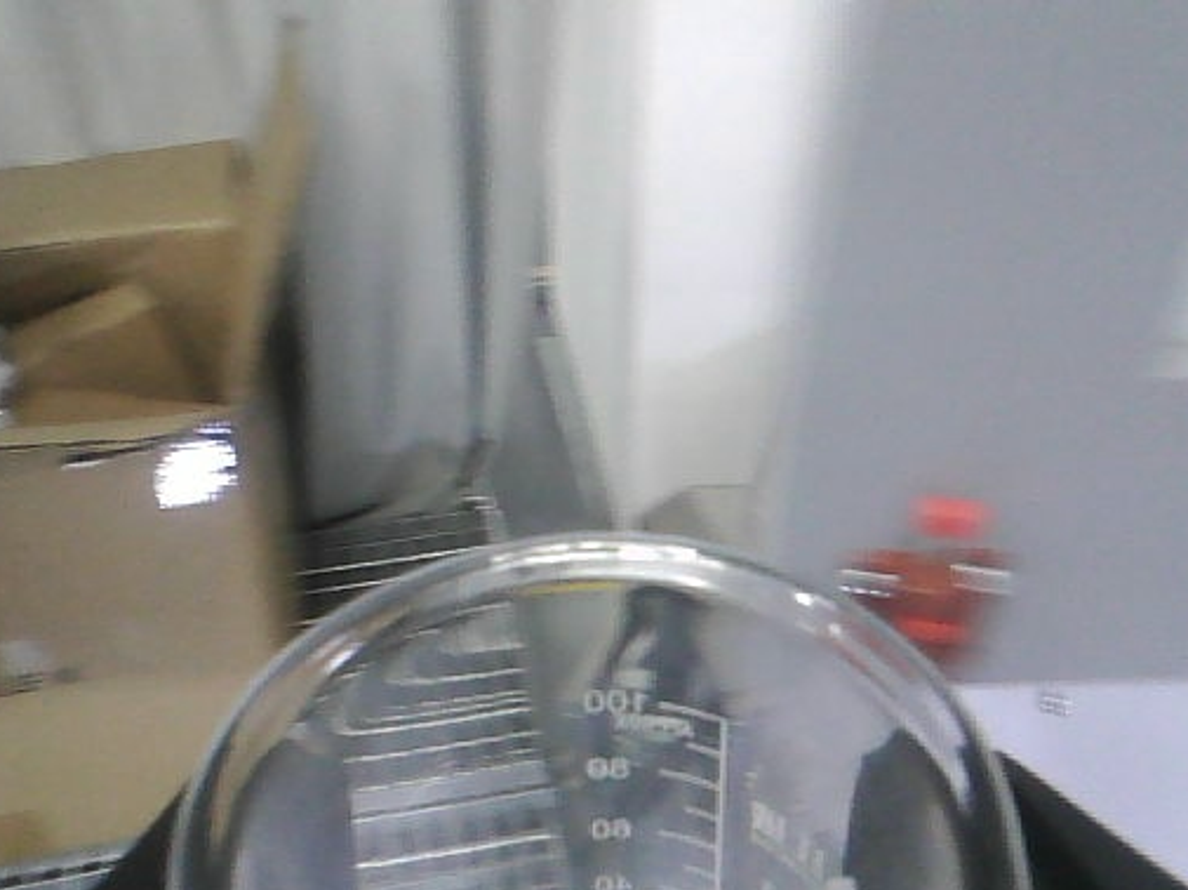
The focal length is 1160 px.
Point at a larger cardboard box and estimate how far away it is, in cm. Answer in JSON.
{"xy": [71, 578], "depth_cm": 96.3}
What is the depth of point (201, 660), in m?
1.036
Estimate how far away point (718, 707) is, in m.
0.109
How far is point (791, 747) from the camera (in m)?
0.106
